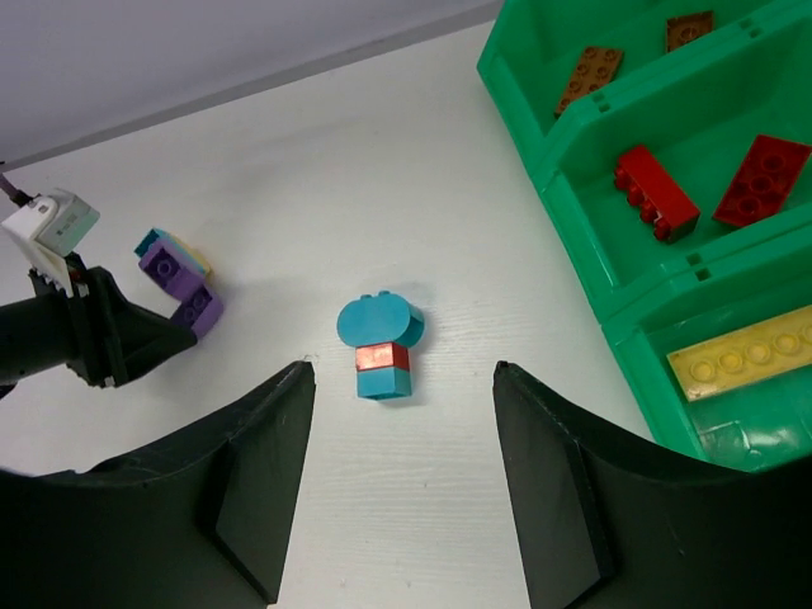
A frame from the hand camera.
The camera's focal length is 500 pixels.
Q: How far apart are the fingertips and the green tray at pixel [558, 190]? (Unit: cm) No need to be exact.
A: My estimate: 24cm.
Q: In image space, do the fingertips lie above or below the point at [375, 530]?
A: The fingertips appear above the point at [375, 530] in the shot.
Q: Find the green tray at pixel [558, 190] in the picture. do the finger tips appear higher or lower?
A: In the picture, the finger tips appear lower than the green tray at pixel [558, 190].
